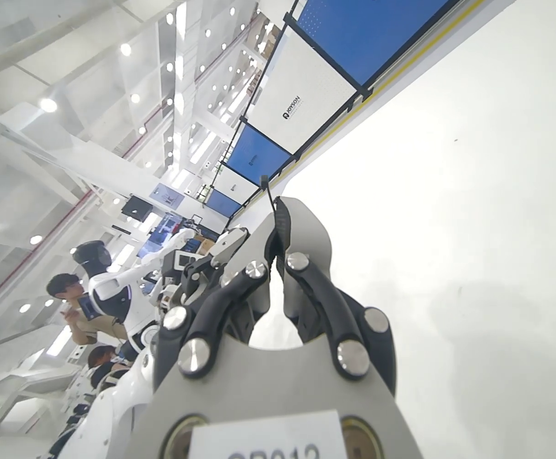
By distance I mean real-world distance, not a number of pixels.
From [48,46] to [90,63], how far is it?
1.812 ft

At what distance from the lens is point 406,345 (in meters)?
0.182

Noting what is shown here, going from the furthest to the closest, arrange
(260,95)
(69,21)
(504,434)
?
(69,21) > (260,95) > (504,434)

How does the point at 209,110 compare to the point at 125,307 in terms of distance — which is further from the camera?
the point at 209,110

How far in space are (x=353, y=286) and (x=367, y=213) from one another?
0.111m

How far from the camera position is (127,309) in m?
1.508

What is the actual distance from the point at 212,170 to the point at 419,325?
21.195ft

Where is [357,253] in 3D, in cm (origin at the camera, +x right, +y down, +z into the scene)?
(11.2, 3.1, 28.5)

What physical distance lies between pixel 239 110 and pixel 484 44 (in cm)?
663.1

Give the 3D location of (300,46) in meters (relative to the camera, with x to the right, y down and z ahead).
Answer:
(0.238, -1.859, 1.949)

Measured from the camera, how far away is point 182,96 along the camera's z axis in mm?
5295

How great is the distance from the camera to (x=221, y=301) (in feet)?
0.245

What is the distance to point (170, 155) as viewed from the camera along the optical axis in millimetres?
5971

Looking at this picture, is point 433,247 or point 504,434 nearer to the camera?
point 504,434

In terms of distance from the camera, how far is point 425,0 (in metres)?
1.387

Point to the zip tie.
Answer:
(269, 195)

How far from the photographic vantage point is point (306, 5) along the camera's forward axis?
1658mm

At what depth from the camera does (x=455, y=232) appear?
0.189 metres
